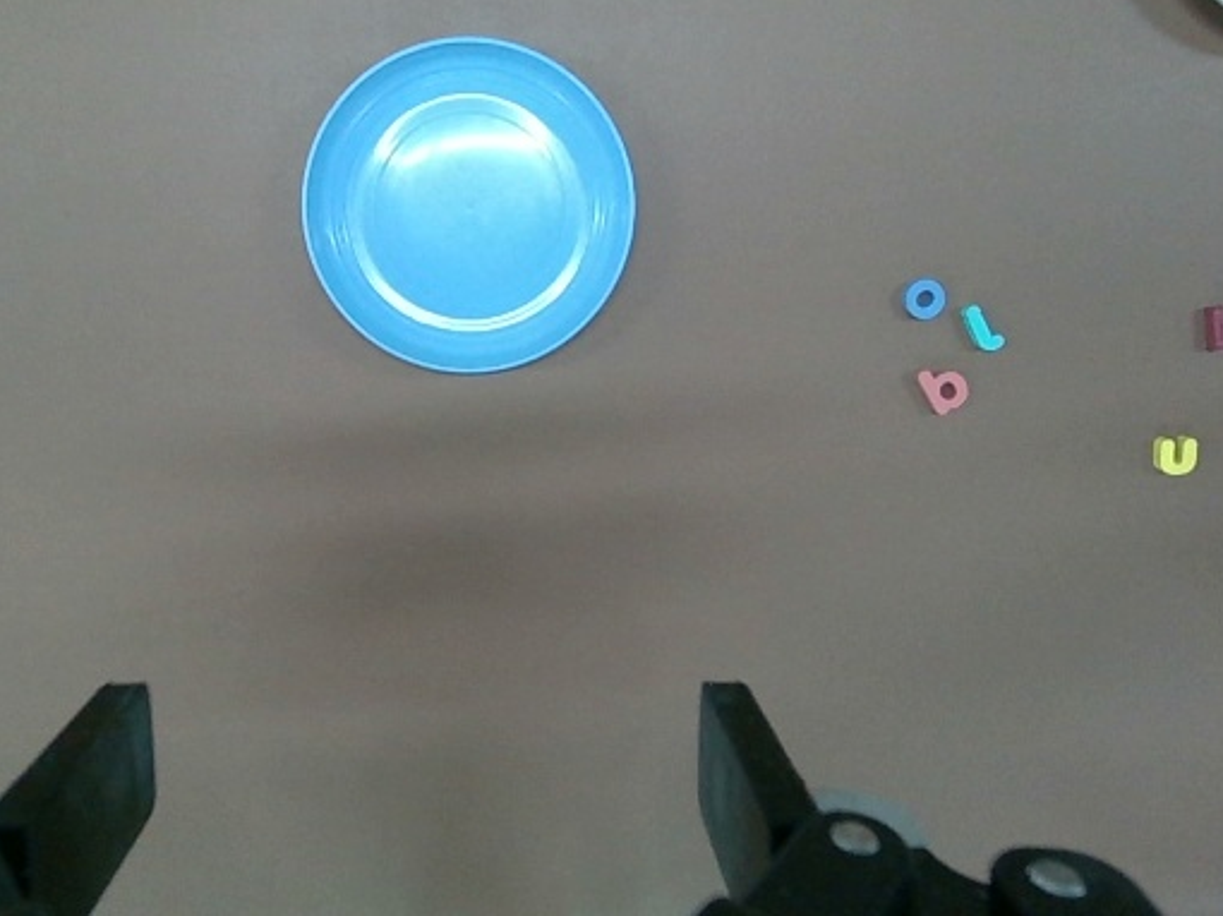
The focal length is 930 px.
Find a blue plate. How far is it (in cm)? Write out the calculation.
Position in the image: (466, 178)
Edge pixels: (393, 55), (542, 353)
Apparent size = √((542 − 393)² + (353 − 55)²) = 333 px
Real size ≈ 19.7 cm
Distance = focal length × real size ÷ apparent size = 930 × 19.7 ÷ 333 = 55.0 cm
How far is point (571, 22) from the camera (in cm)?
56.0
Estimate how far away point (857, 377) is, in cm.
59.0
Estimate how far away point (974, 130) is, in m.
0.568
